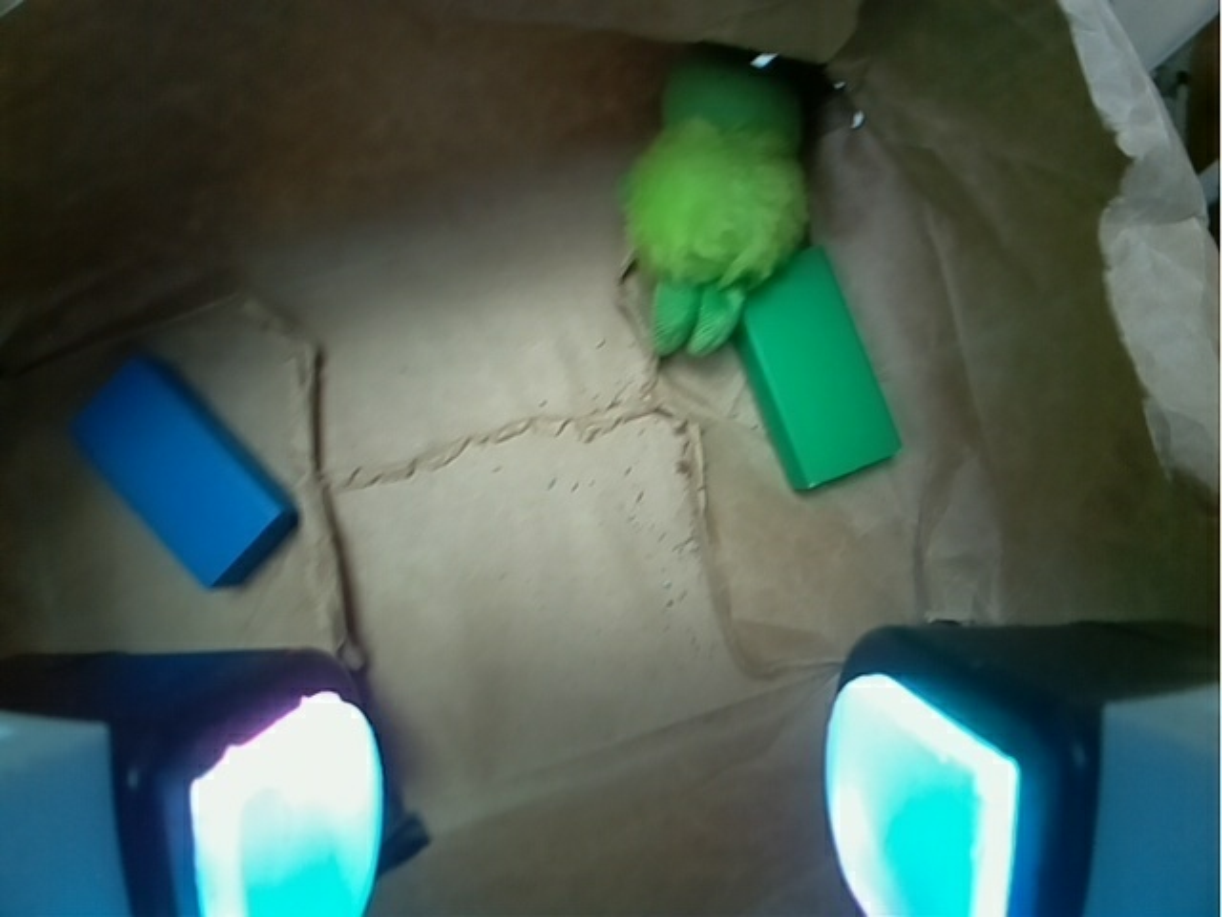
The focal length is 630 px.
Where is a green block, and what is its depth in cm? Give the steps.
Position in the image: (821, 400)
Edge pixels: (754, 391), (862, 347)
Span in the image = √((862 - 754)² + (391 - 347)²) = 117 px
True span ≈ 3.2 cm
Depth = focal length · true span / span in the image = 630 · 3.2 / 117 = 17.2 cm
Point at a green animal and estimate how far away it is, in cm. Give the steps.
Position in the image: (715, 195)
Edge pixels: (625, 204), (806, 204)
Span in the image = 806 - 625 = 181 px
True span ≈ 4.4 cm
Depth = focal length · true span / span in the image = 630 · 4.4 / 181 = 15.3 cm
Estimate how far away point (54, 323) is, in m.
0.178
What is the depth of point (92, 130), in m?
0.132
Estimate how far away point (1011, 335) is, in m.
0.143
